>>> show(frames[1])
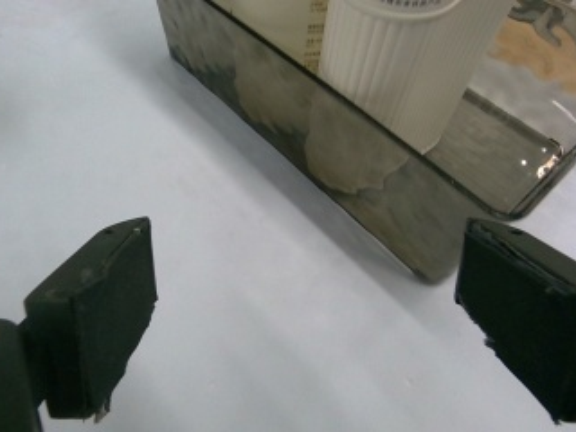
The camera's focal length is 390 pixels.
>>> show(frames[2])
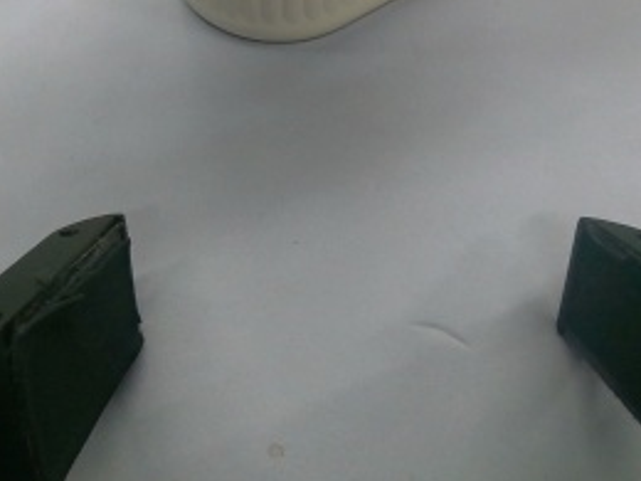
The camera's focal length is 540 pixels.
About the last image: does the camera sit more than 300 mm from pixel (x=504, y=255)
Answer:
nope
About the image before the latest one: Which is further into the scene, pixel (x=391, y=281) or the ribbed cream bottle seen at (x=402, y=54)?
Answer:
pixel (x=391, y=281)
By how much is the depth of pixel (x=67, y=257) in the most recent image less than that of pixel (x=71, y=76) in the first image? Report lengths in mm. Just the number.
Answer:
210
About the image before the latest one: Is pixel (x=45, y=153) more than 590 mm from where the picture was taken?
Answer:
nope
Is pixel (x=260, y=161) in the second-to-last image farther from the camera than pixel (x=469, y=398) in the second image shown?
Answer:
yep
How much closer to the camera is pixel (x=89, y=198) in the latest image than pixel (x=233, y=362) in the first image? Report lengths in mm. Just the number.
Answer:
74
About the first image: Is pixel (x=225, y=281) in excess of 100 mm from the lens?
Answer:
yep
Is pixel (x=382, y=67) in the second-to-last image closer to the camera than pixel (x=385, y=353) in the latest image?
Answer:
nope
